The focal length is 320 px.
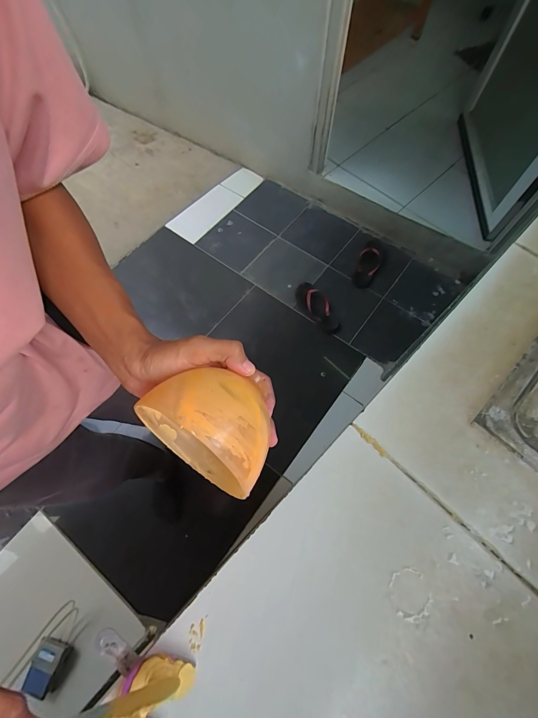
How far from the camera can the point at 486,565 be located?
0.333m

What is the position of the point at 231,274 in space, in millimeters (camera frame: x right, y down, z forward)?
(-176, -395, 1502)

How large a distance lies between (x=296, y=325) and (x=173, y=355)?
3.776 ft

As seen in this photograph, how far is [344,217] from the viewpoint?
5.283 ft

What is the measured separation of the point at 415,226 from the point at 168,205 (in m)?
1.224

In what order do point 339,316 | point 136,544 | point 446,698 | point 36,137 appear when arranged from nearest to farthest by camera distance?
1. point 36,137
2. point 446,698
3. point 136,544
4. point 339,316

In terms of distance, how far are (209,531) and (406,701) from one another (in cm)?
85.7

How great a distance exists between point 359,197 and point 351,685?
1656 millimetres

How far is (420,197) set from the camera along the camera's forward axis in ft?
4.751

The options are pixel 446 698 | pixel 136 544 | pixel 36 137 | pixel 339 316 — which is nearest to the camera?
pixel 36 137

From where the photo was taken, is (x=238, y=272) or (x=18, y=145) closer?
(x=18, y=145)

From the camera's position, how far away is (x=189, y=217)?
161.4 centimetres

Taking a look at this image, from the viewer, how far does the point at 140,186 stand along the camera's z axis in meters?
1.719

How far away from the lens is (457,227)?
4.589 feet

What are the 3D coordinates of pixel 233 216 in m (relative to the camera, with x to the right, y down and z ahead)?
(-0.185, -0.735, 1.647)

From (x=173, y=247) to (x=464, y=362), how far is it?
4.904ft

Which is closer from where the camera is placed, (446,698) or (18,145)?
(18,145)

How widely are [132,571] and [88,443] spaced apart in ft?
2.026

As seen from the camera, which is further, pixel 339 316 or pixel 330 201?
pixel 330 201

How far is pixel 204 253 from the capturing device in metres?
1.549

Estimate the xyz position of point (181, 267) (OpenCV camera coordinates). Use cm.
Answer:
(-43.3, -45.5, 158.2)

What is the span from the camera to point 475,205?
1.413 metres

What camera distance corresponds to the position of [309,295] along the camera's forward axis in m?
1.409
